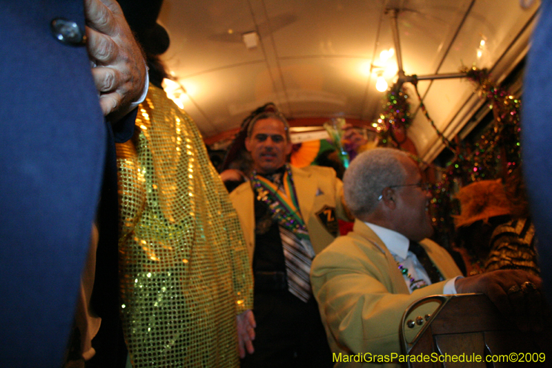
What depth does the camera see the eyeglasses at in m?
Answer: The eyeglasses is at a depth of 1.19 m.
Need to know how long the eyeglasses is before moving on. Answer in m.
Answer: Lengthwise, the eyeglasses comes in at around 0.15 m.
Guess how far the beaded necklace @ (x=281, y=201) is from the lens. Answer in m.
Answer: Along the camera's viewing axis, the beaded necklace @ (x=281, y=201) is 1.47 m out.
